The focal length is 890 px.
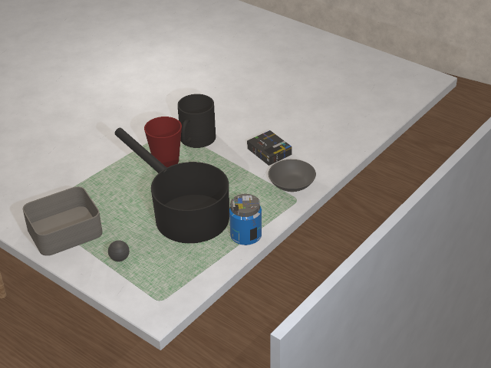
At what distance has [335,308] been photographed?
1564mm

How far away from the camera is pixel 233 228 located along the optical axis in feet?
6.24

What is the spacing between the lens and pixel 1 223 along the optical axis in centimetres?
199.9

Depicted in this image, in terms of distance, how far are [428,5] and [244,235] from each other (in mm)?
2494

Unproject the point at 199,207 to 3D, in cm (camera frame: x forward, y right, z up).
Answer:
(202.0, -10.3, -5.3)

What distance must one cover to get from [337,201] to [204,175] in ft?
5.09

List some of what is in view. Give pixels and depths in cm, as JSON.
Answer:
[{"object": "bin", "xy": [62, 221], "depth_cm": 199.5}, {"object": "pot", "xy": [186, 195], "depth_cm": 205.4}]

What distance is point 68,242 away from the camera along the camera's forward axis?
191.8 cm

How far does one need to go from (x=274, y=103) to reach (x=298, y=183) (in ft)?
1.14

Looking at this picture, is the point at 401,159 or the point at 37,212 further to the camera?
the point at 401,159

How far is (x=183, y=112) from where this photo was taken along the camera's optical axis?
7.050ft

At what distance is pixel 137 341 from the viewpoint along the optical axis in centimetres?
295.7

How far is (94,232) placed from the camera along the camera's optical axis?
193.9 cm

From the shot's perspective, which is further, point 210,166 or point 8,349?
point 8,349

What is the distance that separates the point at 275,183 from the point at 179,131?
10.22 inches

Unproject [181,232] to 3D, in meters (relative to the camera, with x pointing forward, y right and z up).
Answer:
(1.915, -0.138, -0.105)

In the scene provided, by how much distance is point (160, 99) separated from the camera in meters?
2.38
